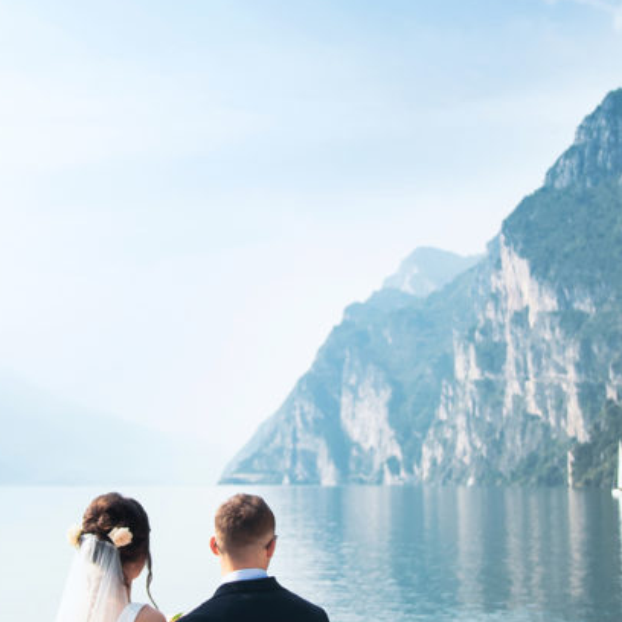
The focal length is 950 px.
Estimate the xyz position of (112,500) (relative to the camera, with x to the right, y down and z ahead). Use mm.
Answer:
(-1158, 1114, 5427)

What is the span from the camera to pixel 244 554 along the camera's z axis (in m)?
5.12

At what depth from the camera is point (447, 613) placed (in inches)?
1927

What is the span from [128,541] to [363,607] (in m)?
48.2

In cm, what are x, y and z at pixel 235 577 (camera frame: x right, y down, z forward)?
(-41, 145, 512)

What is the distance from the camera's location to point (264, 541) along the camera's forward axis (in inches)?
207

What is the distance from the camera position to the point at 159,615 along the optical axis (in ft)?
16.7

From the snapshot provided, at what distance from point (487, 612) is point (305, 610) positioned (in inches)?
1846

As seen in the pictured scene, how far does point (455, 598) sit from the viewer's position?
5446cm

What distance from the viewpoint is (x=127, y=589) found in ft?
17.9

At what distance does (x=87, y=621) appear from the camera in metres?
5.47

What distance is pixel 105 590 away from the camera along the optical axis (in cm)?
541

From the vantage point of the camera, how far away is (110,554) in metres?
5.41

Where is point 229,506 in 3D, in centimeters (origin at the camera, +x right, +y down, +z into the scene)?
(-45, 109, 519)
